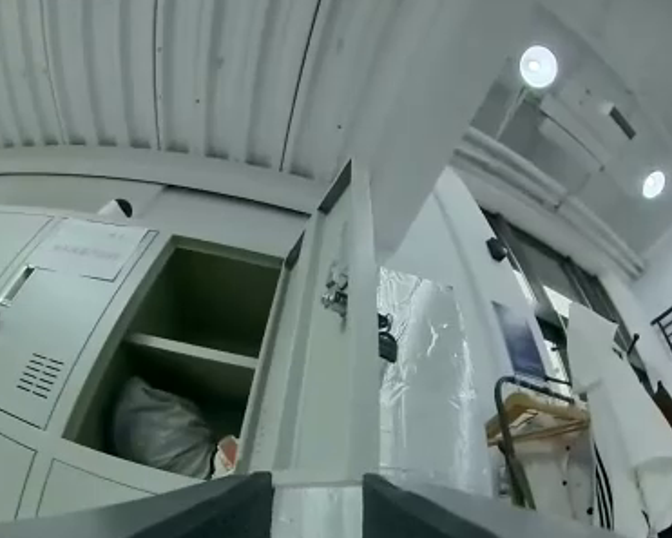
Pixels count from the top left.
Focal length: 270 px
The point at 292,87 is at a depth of 130 centimeters.
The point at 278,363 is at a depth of 36 centimeters.
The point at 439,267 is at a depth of 163 centimeters.
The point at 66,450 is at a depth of 20 centimeters.
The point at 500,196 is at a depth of 358 centimeters.
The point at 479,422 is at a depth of 50 centimeters.
